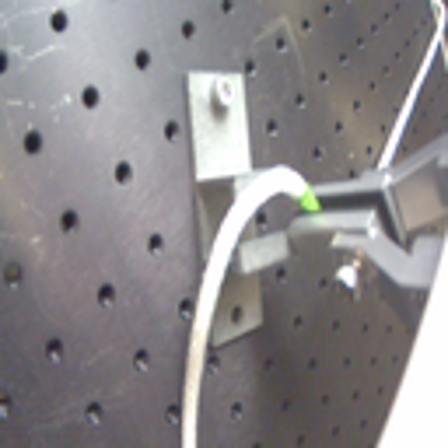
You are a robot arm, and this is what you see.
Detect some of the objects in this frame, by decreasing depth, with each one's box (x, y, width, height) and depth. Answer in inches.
- silver metal bracket: [189, 74, 73, 272], 6.1 in
- silver metal screw: [214, 77, 20, 35], 6.0 in

